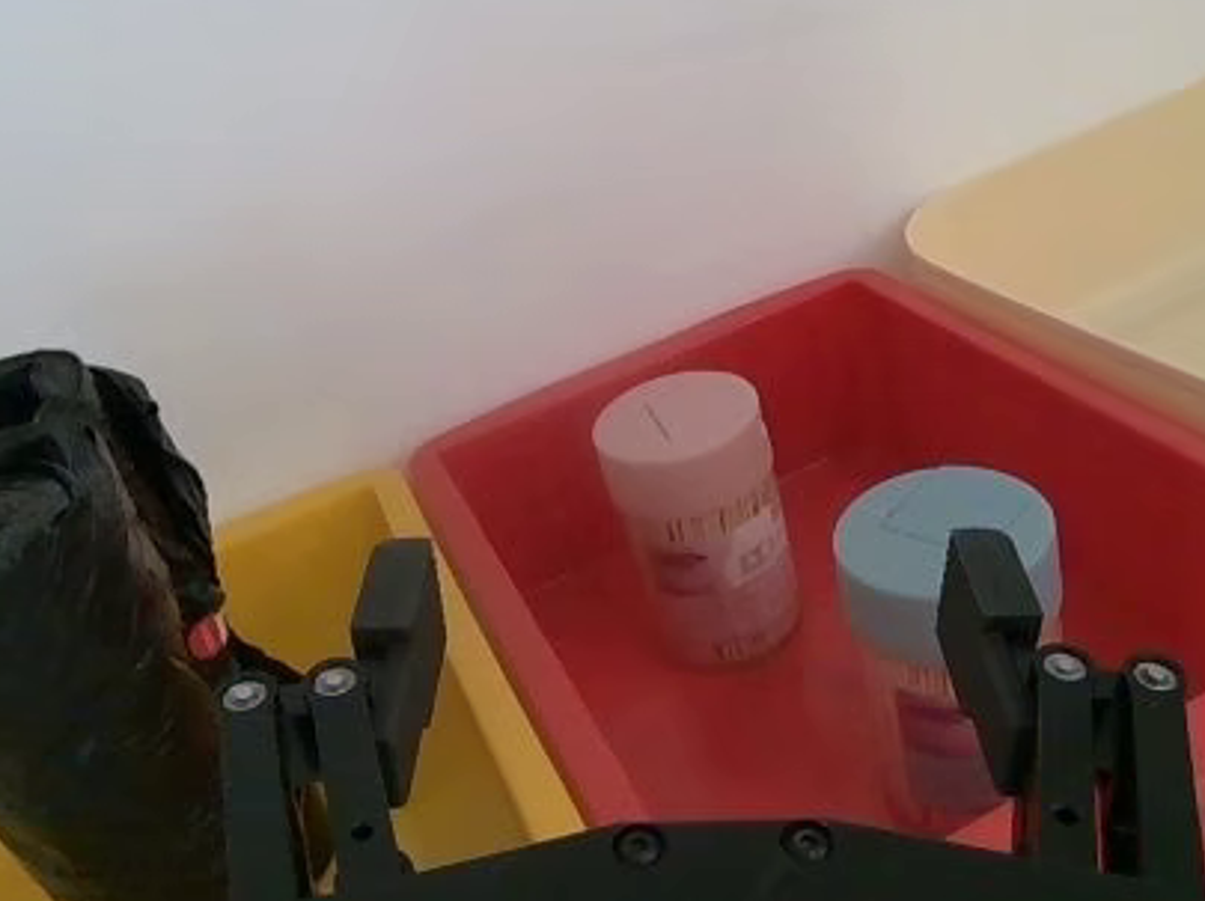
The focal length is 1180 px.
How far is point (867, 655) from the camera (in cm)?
27.8
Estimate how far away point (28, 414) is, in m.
0.264
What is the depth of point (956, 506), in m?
0.274
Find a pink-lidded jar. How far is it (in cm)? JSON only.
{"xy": [682, 447], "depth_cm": 33.3}
